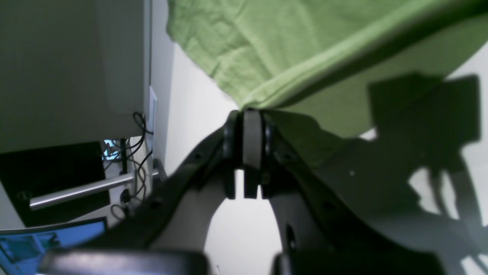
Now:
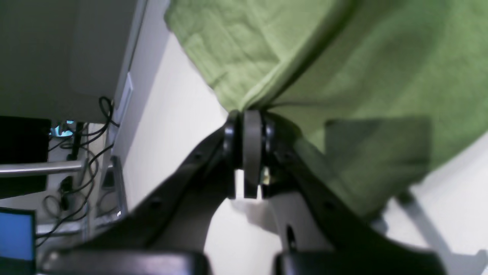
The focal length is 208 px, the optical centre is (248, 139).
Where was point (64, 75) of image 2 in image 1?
[102, 100]
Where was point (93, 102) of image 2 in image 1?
[128, 119]
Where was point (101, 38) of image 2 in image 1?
[122, 62]
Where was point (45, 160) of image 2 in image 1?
[104, 178]
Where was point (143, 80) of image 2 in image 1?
[162, 88]
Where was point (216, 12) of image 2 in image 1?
[202, 16]
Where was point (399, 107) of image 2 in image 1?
[323, 52]
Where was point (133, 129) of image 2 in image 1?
[164, 132]
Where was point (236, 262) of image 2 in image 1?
[256, 205]
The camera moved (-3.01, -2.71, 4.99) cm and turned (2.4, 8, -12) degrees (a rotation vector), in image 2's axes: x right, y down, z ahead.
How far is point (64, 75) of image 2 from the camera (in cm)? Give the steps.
Match in image 1: (102, 100)
Lens distortion: small
With the camera's turn undone = (102, 100) rotated by (-2.4, -8, 12) degrees = (68, 69)
Shift in y = 69 - 75 = -6 px, too small to triangulate
Depth ≈ 49.7 cm
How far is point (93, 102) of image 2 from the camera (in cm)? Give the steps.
Match in image 1: (128, 119)
Lens distortion: small
With the camera's turn undone = (128, 119) rotated by (-2.4, -8, 12) degrees = (94, 96)
Shift in y = 96 - 102 = -6 px, too small to triangulate
Depth ≈ 57.7 cm
